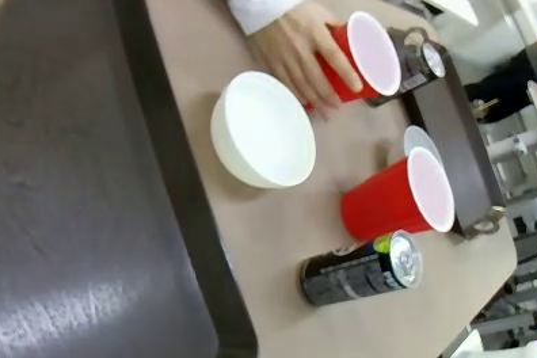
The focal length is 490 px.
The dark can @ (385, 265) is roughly 47 mm across.
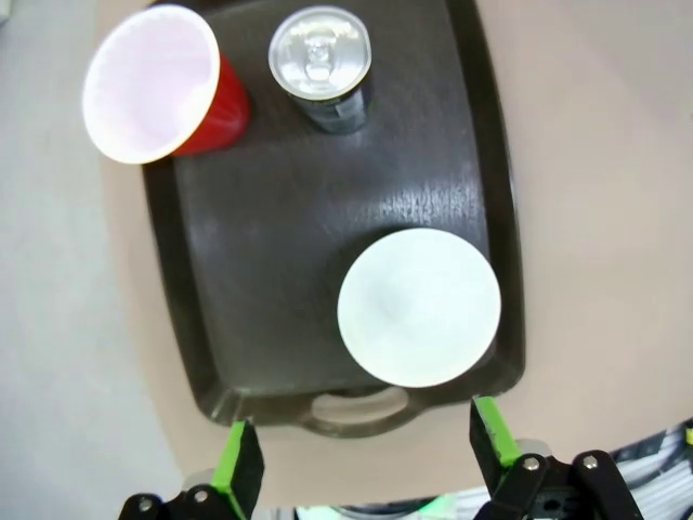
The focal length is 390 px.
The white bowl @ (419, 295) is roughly 109 mm across.
